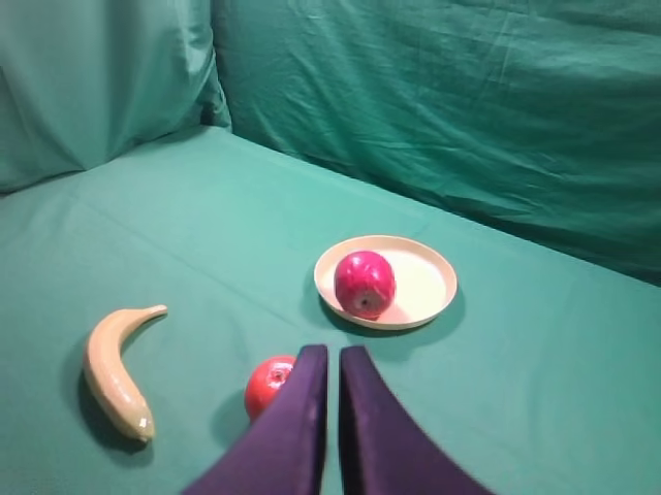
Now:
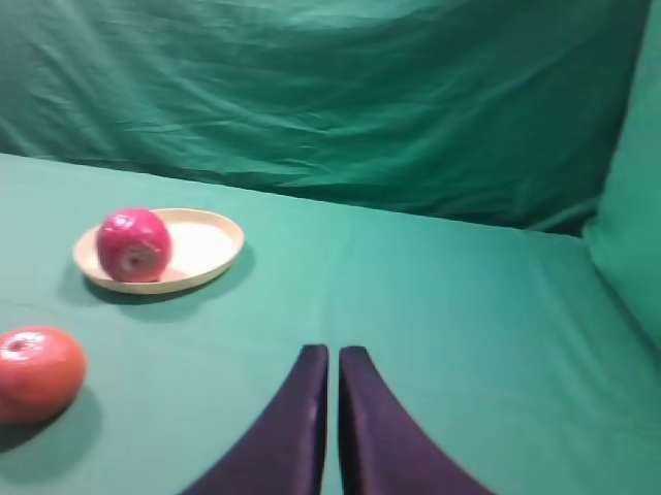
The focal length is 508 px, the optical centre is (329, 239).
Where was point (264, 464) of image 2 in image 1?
on the gripper
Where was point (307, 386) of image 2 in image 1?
on the gripper
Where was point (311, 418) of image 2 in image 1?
on the gripper
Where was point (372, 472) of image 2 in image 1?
on the gripper
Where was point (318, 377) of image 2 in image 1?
on the gripper
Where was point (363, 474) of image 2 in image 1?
on the gripper
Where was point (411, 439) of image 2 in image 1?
on the gripper
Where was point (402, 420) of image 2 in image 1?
on the gripper
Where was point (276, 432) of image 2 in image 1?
on the gripper
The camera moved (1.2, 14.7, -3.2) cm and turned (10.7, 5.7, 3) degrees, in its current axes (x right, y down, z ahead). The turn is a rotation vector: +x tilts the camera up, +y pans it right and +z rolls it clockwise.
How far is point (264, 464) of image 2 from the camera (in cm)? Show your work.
Same point in image 1: it moves with the camera, so can't triangulate
Estimated depth ~ 7.2 cm
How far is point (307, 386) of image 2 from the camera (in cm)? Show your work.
Same point in image 1: it moves with the camera, so can't triangulate
Estimated depth ~ 9.6 cm
